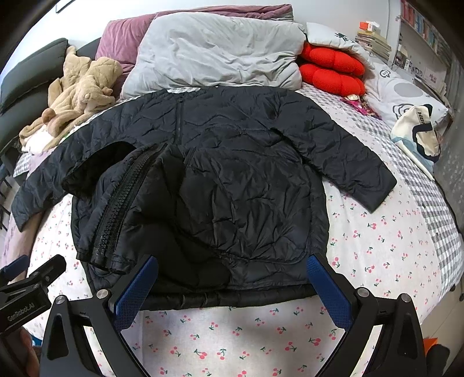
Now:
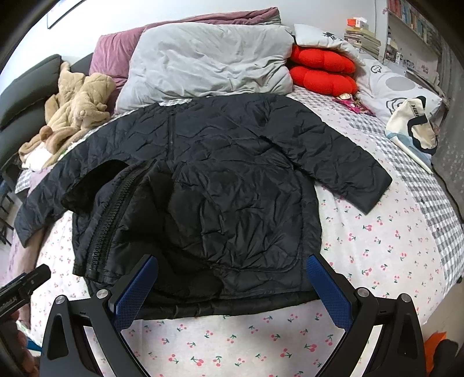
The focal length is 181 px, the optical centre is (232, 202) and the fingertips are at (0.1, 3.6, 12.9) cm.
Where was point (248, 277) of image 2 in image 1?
[256, 268]
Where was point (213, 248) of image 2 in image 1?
[224, 236]
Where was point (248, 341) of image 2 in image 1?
[253, 334]
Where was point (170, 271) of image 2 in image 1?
[181, 258]
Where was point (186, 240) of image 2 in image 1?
[197, 227]
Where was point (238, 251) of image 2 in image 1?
[248, 241]
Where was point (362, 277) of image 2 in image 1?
[365, 273]
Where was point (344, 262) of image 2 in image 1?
[348, 258]
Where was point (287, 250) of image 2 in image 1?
[296, 243]
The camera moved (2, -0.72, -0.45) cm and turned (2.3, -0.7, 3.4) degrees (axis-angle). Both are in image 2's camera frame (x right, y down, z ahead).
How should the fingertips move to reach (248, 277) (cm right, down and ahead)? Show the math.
In image 1: (256, 268)
Lens distortion: too large to triangulate
Depth by eye ~ 23.1 cm
Right of the camera ~ 2.1 cm
Down from the camera ~ 10.2 cm
Offset = (right, down, depth) - fingertips = (2.1, 10.2, 23.1) - (0.1, 3.6, 12.9) = (2.0, 6.6, 10.2) cm
Between the fingers? no
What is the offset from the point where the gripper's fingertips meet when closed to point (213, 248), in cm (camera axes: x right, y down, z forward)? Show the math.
In image 1: (224, 236)
Lens distortion: small
With the camera's turn undone = (224, 236) rotated by (-2.3, 0.7, -3.4) degrees = (228, 244)
Shift in x = 228 - 213 = 15 px
Pixels from centre = 228 - 232 = -4 px
Depth = (focal length * move right - pixels from centre * move ahead) / shift = (181 * 2 - (-4) * (-0.45)) / 15 = (362 - 1.8) / 15 = 360.2 / 15 = 24.0 cm
Right of the camera ~ -2.6 cm
Down from the camera ~ 6.3 cm
Offset = (right, down, depth) - fingertips = (-2.6, 6.3, 24.0) - (0.1, 3.6, 12.9) = (-2.7, 2.7, 11.1) cm
Between the fingers? no
